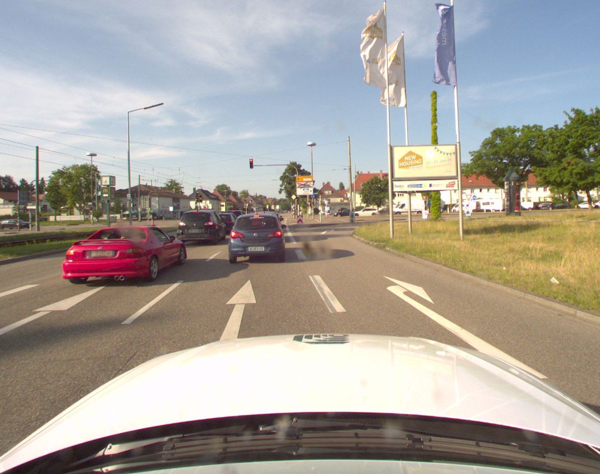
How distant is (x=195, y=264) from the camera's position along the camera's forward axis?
1029 centimetres

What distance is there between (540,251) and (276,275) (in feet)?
27.7

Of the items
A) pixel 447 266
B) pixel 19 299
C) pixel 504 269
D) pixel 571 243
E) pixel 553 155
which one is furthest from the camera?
pixel 553 155

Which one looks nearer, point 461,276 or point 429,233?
point 461,276

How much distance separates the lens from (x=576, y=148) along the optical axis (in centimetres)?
3344

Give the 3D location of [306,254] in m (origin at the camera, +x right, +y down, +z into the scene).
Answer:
(0.26, 0.57, 12.17)

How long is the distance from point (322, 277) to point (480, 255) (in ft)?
19.0

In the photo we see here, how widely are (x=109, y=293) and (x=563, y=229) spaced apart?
20593 mm

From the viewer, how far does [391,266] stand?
941 cm

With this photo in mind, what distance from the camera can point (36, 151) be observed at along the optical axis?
4068 cm

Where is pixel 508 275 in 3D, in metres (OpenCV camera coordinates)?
(4.47, 0.82, 7.16)

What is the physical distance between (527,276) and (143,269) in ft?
25.4

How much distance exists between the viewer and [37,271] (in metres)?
9.47

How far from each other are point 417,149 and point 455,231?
610 cm

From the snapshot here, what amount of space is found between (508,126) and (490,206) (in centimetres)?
2558

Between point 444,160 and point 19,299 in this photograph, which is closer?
point 19,299

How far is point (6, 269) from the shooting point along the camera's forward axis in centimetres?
983

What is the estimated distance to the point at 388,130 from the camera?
1521 centimetres

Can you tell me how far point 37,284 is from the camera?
25.2 feet

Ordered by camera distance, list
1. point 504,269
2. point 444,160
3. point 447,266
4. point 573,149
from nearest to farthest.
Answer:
point 504,269 < point 447,266 < point 444,160 < point 573,149

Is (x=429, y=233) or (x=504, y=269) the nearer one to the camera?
(x=504, y=269)

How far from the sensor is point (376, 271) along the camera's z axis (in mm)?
8565

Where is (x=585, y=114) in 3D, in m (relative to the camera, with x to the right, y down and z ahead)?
(30.22, -12.68, 33.34)
